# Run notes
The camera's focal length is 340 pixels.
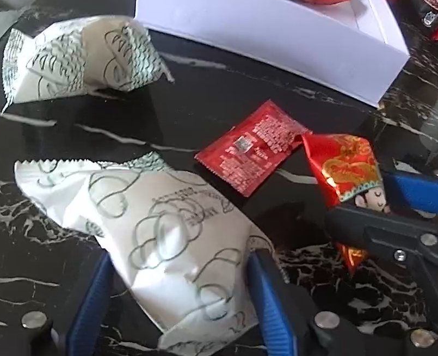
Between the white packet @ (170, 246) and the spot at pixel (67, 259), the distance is 7.9 cm.
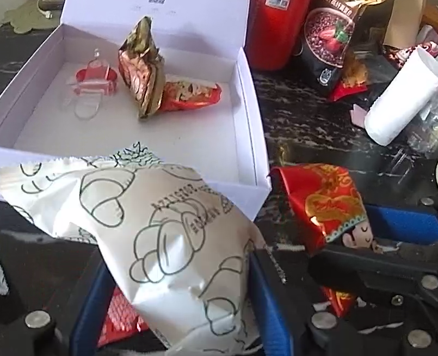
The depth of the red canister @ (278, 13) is 39.5 cm.
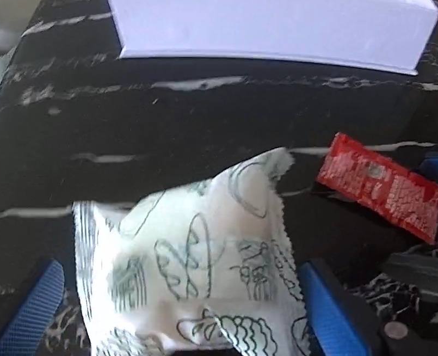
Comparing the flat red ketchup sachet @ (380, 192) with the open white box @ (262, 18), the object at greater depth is the open white box.
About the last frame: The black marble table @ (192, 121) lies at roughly 19.7 cm from the camera.
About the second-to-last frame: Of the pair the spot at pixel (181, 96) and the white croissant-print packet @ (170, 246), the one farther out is the spot at pixel (181, 96).
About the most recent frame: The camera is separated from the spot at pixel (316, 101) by 20.4 cm.
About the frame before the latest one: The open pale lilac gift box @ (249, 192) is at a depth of 23.0 cm.
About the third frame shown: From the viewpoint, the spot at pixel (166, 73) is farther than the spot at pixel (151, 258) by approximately 11.1 cm.
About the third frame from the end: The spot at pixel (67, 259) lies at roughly 14.7 cm from the camera.
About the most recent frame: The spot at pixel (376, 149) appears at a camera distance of 18.7 cm.
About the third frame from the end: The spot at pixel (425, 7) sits 39.5 cm from the camera.
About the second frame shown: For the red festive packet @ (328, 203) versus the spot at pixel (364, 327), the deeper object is the spot at pixel (364, 327).
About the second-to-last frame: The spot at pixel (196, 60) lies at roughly 38.8 cm from the camera.
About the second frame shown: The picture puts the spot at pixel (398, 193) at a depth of 36.1 cm.
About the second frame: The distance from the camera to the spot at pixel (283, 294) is 9.3 cm.
